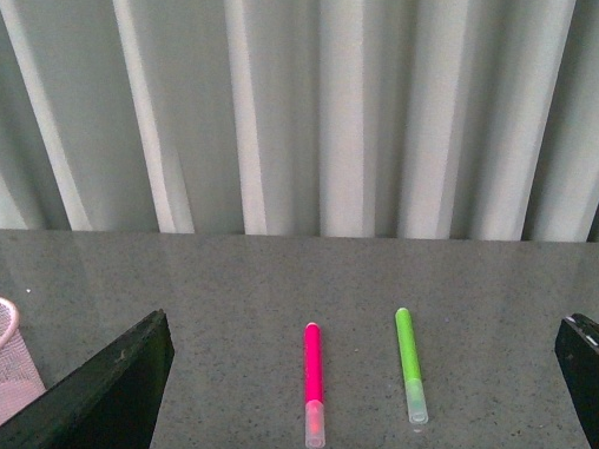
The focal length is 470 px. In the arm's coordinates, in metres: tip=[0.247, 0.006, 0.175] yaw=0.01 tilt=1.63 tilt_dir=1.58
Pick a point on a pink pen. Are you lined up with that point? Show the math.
Pink pen: at (313, 360)
Going straight down, the gripper lands: below the image
Offset right in the image ≈ -0.019 m
Offset up in the image ≈ 0.252 m
Image right, in the arm's axes = (cos(yaw), sin(yaw)) = (cos(0.01), sin(0.01)) = (1.000, 0.010)
Image up, in the arm's axes = (-sin(yaw), cos(yaw)) = (-0.010, 1.000)
Move = offset right · image right + offset up · image up = -0.019 · (1.000, 0.010) + 0.252 · (-0.010, 1.000) = (-0.022, 0.252) m
Target = tip + move = (0.247, 0.006) + (-0.022, 0.252) = (0.225, 0.258) m
Distance to move = √((-0.022)² + 0.252²) = 0.253 m
Lined up (within 0.02 m)? 0.253 ≥ 0.02, so no
